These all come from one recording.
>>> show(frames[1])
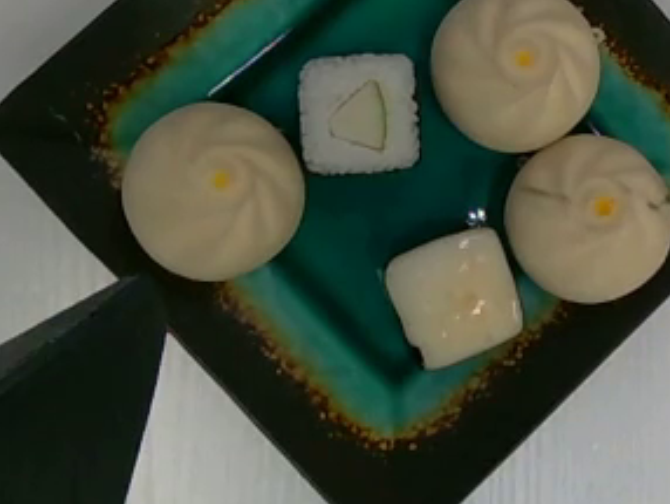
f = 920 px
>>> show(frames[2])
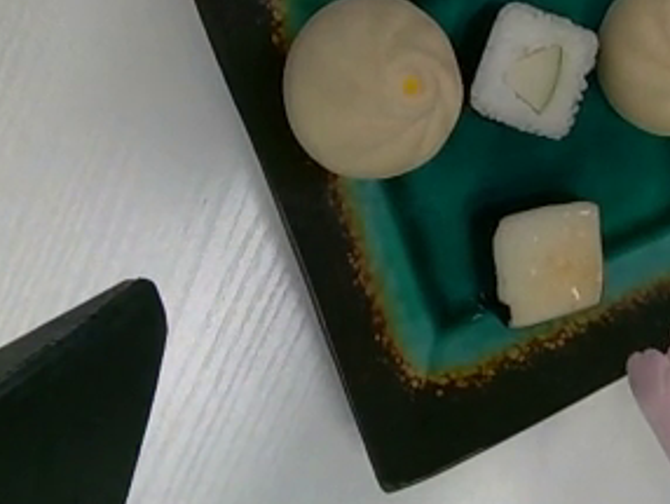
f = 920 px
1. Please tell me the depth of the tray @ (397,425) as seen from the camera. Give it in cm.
32.4 cm.
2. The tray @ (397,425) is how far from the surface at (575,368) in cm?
7.1 cm.
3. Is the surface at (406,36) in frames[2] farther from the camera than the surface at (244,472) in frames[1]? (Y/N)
N.
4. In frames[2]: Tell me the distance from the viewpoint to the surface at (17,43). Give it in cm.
28.8 cm.
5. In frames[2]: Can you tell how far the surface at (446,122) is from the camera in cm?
28.4 cm.
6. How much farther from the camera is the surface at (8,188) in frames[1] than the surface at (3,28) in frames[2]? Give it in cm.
4.9 cm.
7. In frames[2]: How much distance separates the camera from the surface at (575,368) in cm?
33.8 cm.
